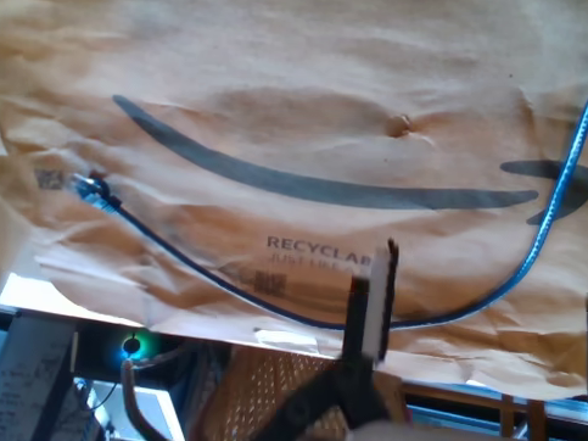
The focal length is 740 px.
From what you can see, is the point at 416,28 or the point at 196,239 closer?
the point at 416,28

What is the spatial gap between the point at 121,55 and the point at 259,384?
1341 mm

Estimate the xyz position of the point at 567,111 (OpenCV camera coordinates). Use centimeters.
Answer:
(13.3, -5.3, 36.0)

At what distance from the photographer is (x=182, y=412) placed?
1.928 metres

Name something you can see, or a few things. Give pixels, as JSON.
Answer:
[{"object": "whole cable", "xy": [565, 183]}]

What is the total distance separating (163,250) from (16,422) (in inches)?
87.15

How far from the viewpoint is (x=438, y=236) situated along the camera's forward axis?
0.468 m

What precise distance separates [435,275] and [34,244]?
29.2 centimetres

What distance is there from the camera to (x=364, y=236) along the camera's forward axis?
1.590 ft

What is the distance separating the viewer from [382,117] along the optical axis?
0.386 metres

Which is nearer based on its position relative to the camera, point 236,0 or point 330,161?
point 236,0

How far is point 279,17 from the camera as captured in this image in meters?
0.337

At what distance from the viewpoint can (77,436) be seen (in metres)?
2.097

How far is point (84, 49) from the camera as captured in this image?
0.381 meters

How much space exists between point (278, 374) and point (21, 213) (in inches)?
46.95

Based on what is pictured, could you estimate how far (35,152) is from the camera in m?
0.464

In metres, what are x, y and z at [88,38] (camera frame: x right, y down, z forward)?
(-0.104, -0.092, 0.373)

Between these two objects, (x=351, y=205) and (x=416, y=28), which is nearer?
(x=416, y=28)
